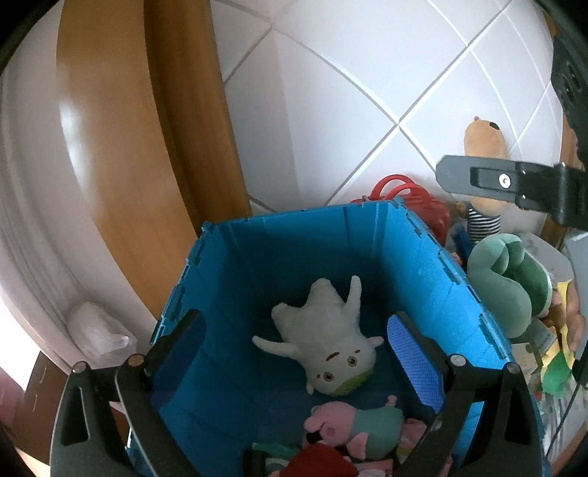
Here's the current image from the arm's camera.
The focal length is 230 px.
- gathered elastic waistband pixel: no gathered elastic waistband in this image
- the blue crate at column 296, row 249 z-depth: 482 mm
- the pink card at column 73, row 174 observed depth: not visible
